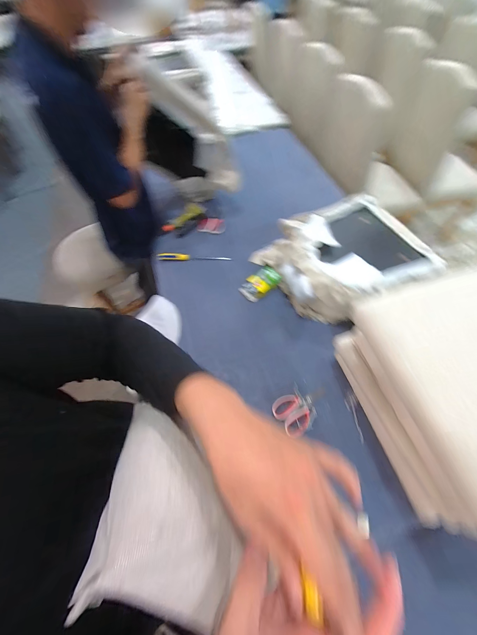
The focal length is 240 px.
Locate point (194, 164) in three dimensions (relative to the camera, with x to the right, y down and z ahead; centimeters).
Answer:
(-19.6, -68.4, 106.1)

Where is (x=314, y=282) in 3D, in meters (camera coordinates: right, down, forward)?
(0.253, -0.116, 0.791)

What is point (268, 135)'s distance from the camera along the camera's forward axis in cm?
135.6

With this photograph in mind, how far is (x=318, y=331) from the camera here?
0.86 metres

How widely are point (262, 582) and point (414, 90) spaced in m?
1.89

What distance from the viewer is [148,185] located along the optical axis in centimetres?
124.1

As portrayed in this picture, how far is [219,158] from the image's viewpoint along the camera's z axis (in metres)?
0.96

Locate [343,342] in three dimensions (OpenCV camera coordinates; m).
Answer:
(0.315, 0.075, 0.717)

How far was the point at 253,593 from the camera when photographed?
0.607 feet

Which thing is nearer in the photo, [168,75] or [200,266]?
[200,266]

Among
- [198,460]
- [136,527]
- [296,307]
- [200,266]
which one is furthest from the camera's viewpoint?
[200,266]

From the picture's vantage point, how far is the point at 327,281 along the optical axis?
77.4 centimetres

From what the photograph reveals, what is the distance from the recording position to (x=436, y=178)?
1.50m

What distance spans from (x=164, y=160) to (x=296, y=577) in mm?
1356

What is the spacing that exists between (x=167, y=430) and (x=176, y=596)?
0.432ft

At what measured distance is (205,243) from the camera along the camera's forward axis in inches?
42.76

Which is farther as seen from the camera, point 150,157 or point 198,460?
point 150,157

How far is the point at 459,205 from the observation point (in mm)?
1811

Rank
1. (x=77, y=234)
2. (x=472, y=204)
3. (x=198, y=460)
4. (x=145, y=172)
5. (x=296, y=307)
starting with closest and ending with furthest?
(x=198, y=460)
(x=296, y=307)
(x=145, y=172)
(x=77, y=234)
(x=472, y=204)

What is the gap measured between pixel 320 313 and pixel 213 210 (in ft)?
2.37

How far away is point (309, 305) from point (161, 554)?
776mm

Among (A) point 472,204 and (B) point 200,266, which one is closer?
(B) point 200,266

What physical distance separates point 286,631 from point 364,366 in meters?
0.60
